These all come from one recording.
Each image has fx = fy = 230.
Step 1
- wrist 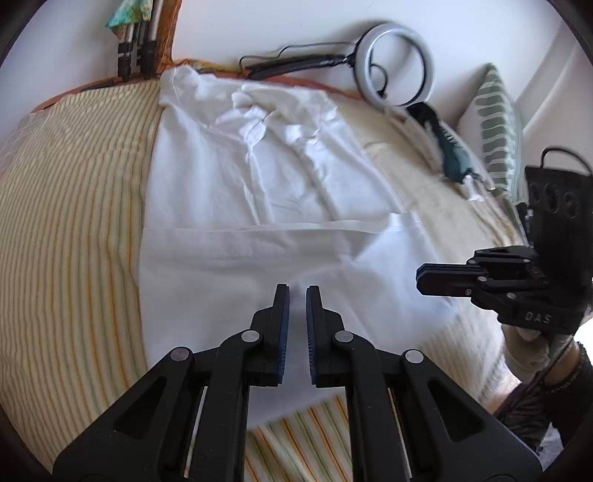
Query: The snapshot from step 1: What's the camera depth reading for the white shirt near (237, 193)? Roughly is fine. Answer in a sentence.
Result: I'd say 6 in.
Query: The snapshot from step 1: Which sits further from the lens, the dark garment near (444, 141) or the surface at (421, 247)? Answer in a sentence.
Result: I'd go with the dark garment near (444, 141).
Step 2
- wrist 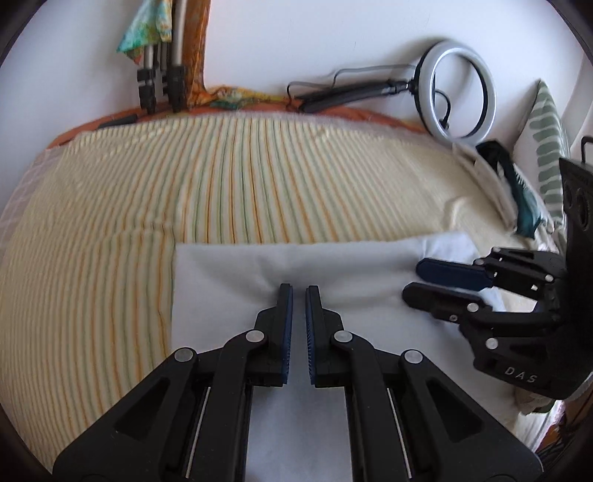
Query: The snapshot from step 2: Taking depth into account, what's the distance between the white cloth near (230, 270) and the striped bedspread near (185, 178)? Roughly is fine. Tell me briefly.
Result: Straight line: 4 in.
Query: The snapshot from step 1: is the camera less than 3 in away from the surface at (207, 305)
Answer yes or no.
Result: no
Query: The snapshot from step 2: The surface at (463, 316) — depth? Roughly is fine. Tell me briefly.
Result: 4 in.
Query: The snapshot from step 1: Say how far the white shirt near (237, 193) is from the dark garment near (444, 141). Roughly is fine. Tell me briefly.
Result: Around 15 in.
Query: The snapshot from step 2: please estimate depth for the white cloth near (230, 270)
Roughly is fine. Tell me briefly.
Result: Roughly 5 in.
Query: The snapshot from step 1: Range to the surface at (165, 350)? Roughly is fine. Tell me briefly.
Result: About 4 in from the camera.
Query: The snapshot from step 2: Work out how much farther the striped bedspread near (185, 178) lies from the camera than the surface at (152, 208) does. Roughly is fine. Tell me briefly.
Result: Estimated 1 in.
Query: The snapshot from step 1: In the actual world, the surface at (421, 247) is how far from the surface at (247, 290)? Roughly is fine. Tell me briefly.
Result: roughly 7 in
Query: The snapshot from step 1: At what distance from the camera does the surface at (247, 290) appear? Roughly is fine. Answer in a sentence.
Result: That's 5 in.
